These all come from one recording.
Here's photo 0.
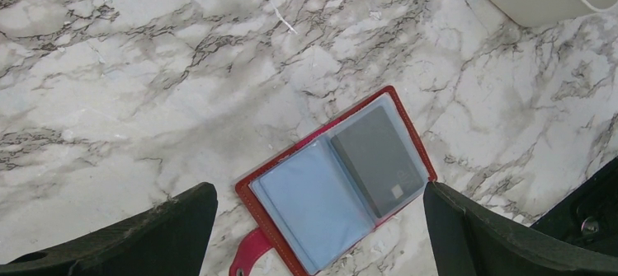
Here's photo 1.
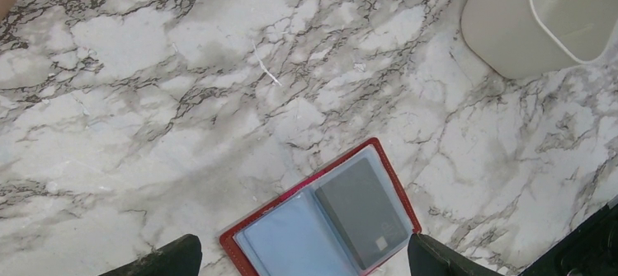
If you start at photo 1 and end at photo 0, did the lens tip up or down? down
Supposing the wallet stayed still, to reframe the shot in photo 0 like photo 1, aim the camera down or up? up
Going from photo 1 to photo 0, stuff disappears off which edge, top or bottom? top
